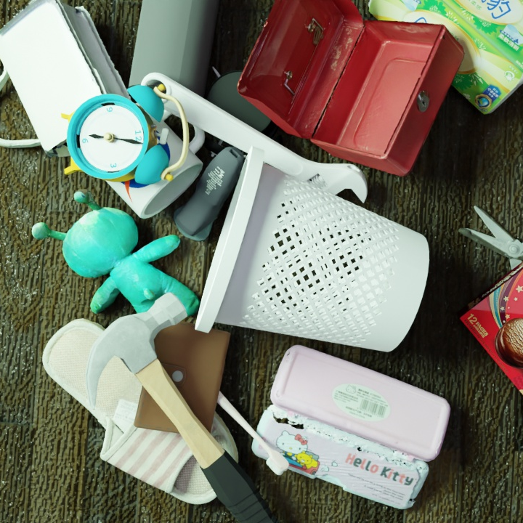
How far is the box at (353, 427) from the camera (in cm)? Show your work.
Endpoints: (269, 393), (437, 456)
True size ≈ 20.2 cm
Size in pixels = sqrt((437 - 269)^2 + (456 - 393)^2) = 179 px
Focal length ≈ 670 px
Depth = focal length * true size / size in pixels = 670 * 20.2 / 179 = 75.6 cm
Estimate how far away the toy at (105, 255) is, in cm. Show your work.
Endpoints: (34, 238), (179, 238)
True size ≈ 16.2 cm
Size in pixels = 179 - 34 = 145 px
Depth = focal length * true size / size in pixels = 670 * 16.2 / 145 = 74.9 cm
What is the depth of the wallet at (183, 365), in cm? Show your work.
Endpoints: (191, 323), (167, 432)
True size ≈ 12.3 cm
Size in pixels = sqrt((191 - 167)^2 + (432 - 323)^2) = 112 px
Depth = focal length * true size / size in pixels = 670 * 12.3 / 112 = 73.6 cm
